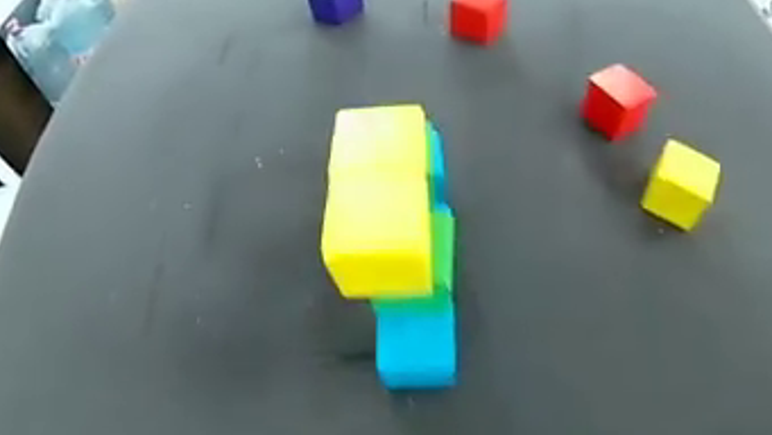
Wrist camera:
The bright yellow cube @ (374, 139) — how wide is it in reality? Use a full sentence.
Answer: The real-world width of the bright yellow cube @ (374, 139) is close to 32 mm.
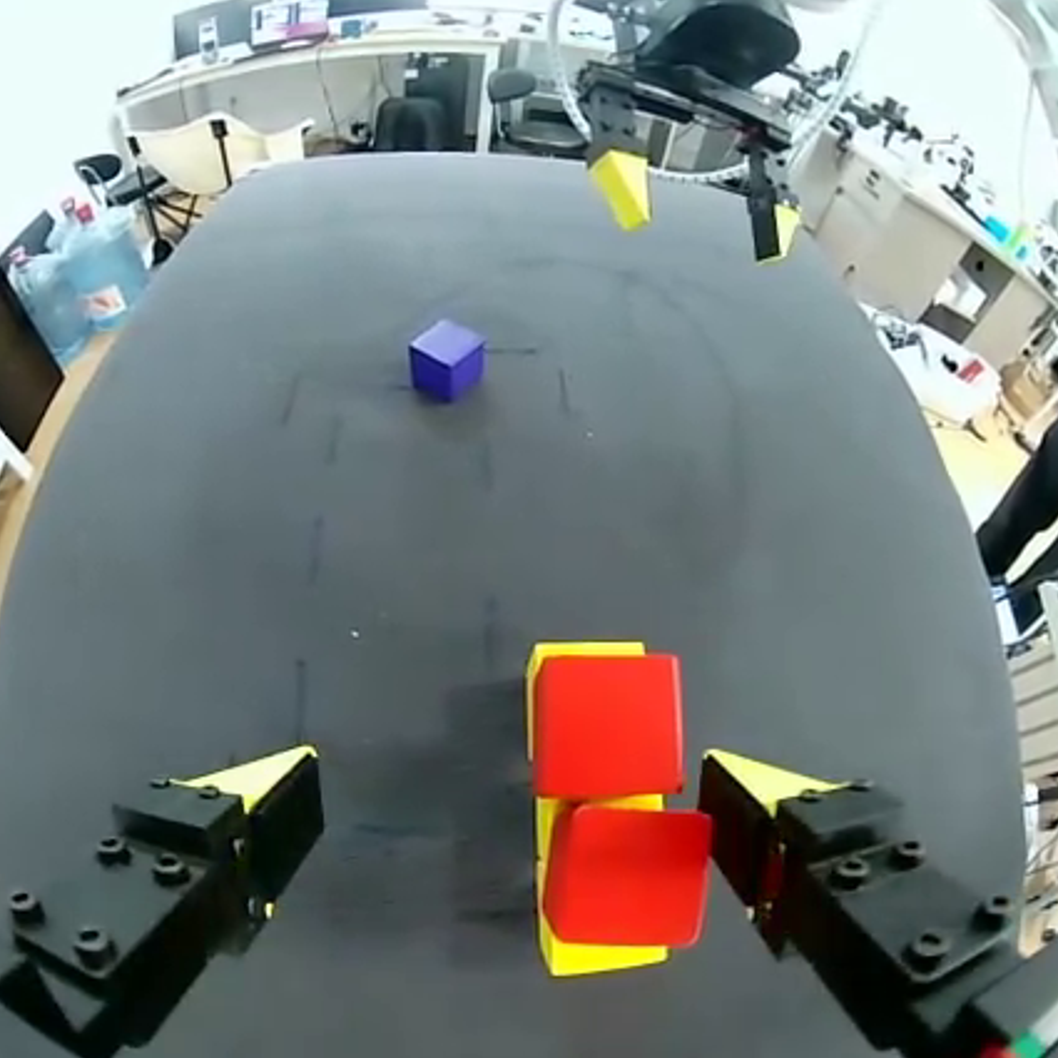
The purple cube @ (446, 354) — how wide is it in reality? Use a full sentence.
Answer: The real-world width of the purple cube @ (446, 354) is close to 40 mm.
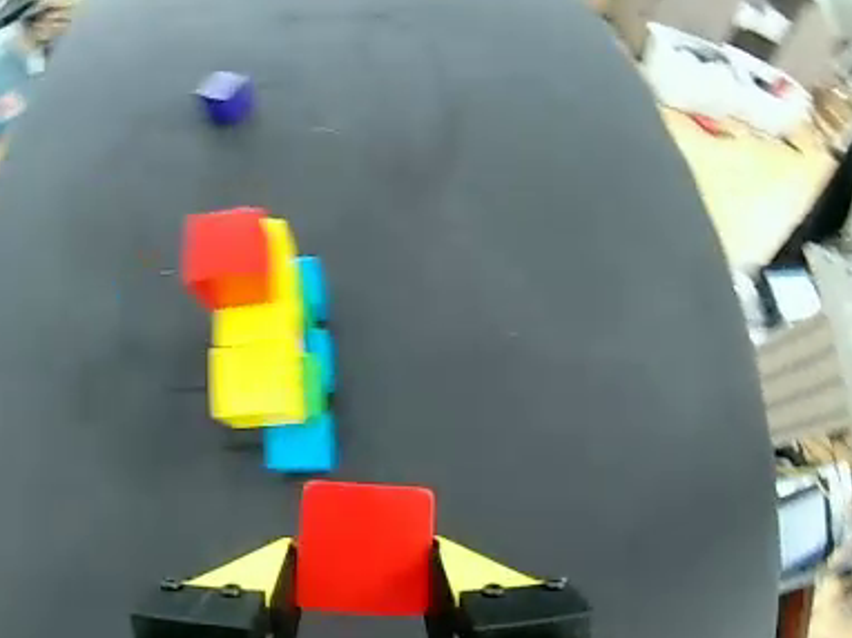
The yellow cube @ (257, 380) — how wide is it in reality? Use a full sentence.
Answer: The real-world width of the yellow cube @ (257, 380) is close to 40 mm.
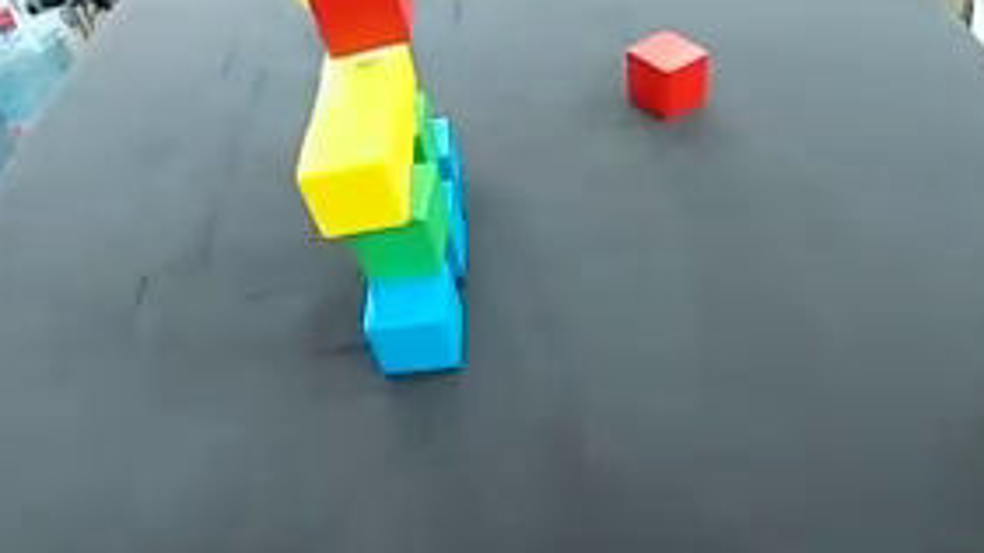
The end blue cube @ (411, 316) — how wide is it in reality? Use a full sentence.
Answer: The real-world width of the end blue cube @ (411, 316) is close to 35 mm.
